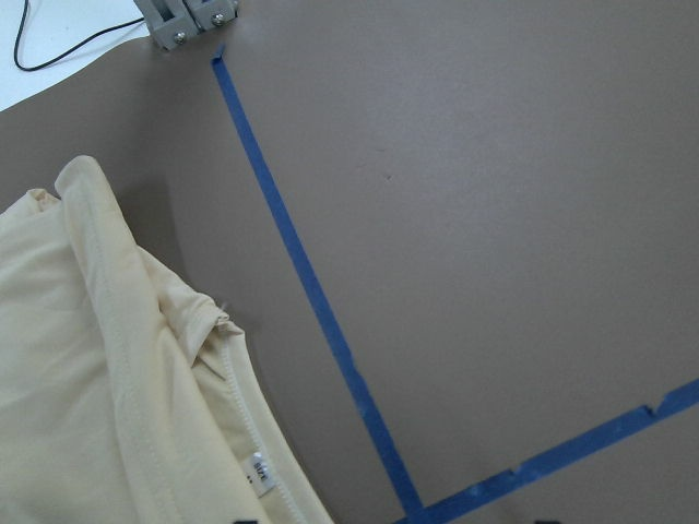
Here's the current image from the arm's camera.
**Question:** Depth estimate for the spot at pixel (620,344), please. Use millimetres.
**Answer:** around 263 millimetres

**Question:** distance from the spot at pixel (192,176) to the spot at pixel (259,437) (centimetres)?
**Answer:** around 18 centimetres

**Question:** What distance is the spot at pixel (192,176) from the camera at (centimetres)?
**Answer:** around 35 centimetres

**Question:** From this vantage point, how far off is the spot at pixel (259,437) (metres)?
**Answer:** around 0.28 metres

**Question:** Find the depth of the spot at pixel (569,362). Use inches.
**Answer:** around 10 inches

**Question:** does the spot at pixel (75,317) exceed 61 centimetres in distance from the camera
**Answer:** no

